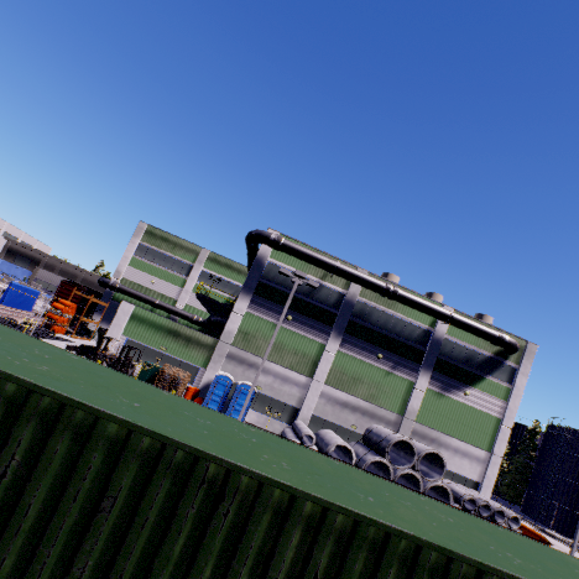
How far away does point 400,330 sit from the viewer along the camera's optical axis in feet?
107

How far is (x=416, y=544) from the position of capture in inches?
107

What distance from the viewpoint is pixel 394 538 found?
106 inches

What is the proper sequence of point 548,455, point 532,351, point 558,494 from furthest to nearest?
point 548,455 → point 558,494 → point 532,351

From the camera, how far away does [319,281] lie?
3277 cm

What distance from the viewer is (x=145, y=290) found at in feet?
155

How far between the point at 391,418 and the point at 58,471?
31.5 meters

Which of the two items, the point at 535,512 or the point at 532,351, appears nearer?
the point at 532,351

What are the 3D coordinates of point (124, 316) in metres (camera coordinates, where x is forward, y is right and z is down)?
(30.66, -12.67, 2.17)

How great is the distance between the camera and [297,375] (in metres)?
31.1

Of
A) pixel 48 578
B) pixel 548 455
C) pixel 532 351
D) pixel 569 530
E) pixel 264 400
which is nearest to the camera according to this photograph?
pixel 48 578

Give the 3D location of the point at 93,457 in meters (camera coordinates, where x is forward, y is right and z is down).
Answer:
(2.66, -1.35, 1.16)

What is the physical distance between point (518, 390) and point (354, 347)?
1446 cm

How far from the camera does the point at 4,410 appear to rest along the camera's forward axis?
271 cm

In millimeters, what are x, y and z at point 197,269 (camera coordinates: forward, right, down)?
(48069, -10981, -2240)

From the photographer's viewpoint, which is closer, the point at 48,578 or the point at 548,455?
the point at 48,578

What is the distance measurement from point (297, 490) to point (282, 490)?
0.11 meters

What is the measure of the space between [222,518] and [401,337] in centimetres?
3158

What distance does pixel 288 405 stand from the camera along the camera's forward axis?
30697 mm

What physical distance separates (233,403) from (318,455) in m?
24.9

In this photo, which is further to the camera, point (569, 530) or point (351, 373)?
point (569, 530)

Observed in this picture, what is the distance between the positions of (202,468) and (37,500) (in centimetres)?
111

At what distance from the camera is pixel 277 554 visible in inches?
103
